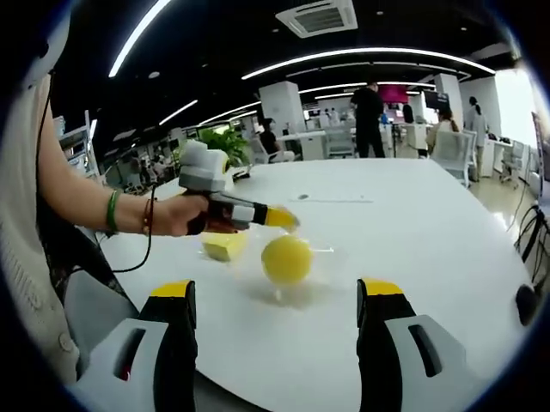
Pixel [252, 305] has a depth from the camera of 27.7 cm.
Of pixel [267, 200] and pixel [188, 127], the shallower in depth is pixel [267, 200].
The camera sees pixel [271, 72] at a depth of 419.9 cm.
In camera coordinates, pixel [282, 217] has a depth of 27.6 cm.
